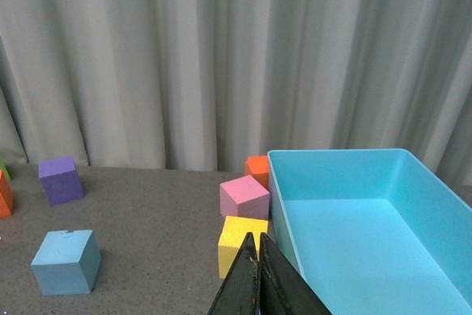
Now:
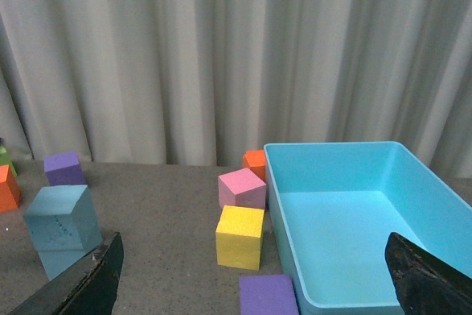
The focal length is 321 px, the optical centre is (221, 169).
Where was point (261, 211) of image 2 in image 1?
[265, 222]
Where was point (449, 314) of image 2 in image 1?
on the gripper
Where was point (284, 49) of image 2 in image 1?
[288, 52]
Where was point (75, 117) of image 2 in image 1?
[71, 120]
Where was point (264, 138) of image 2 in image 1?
[266, 144]
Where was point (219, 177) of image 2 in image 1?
[221, 185]
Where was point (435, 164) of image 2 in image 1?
[442, 171]
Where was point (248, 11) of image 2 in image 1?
[252, 12]
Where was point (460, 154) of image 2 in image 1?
[467, 160]
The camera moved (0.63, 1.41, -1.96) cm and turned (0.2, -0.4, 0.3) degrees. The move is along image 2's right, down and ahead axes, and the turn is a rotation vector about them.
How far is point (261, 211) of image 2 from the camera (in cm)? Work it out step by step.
Match in image 1: (265, 222)
Lens distortion: small
With the camera's turn undone = (265, 222) rotated by (-0.2, 0.4, -0.3) degrees = (268, 223)
Shift in y = 223 - 211 = 12 px
Pixels from centre = 223 - 169 = 54 px
Depth = (focal length * move down - pixels from centre * move ahead) / shift = (321 * 1.41 - 54 * (-1.96)) / 12 = (452.61 - (-105.84)) / 12 = 558.45 / 12 = 46.5 cm
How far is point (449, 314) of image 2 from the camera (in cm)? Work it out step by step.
Match in image 1: it moves with the camera, so can't triangulate
Estimated depth ≈ 7.5 cm
